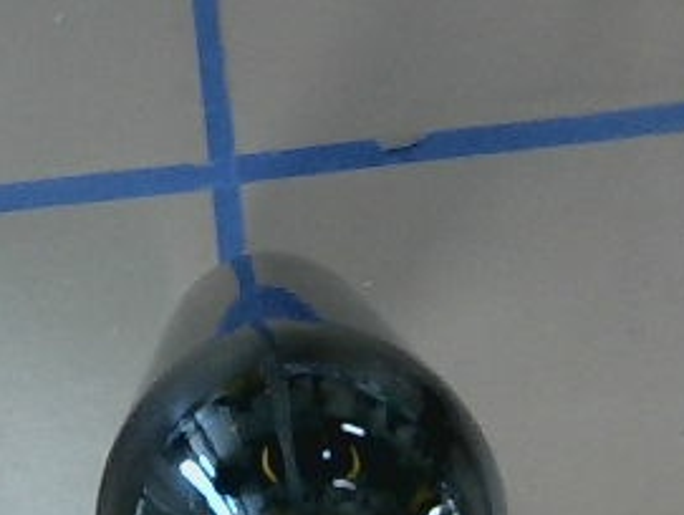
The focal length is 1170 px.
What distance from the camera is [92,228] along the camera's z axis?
0.41 meters

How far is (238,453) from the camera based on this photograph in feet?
0.63

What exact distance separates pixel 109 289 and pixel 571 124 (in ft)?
0.56

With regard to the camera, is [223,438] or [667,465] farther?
[667,465]

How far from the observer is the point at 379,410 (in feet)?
0.66

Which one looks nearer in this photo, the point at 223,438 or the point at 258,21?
the point at 223,438

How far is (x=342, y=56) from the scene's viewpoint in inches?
15.95

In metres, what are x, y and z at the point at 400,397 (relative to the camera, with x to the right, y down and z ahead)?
(0.010, 0.024, 0.204)

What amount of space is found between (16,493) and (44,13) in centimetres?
17.1

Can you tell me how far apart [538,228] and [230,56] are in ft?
0.40

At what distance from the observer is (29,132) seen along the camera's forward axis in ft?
1.32

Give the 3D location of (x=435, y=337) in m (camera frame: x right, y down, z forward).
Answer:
(0.033, 0.028, 0.414)

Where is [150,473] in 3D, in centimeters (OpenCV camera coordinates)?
(-3.2, 3.7, 19.5)

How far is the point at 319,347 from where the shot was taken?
0.685 ft

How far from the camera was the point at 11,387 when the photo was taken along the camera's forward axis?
408 mm

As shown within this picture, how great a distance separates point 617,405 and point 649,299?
0.128 ft

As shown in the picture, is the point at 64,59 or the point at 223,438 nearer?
the point at 223,438

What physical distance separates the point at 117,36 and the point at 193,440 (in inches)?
9.40

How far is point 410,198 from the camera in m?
0.41

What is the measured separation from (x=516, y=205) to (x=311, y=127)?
0.250 ft

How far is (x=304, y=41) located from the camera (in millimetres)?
404
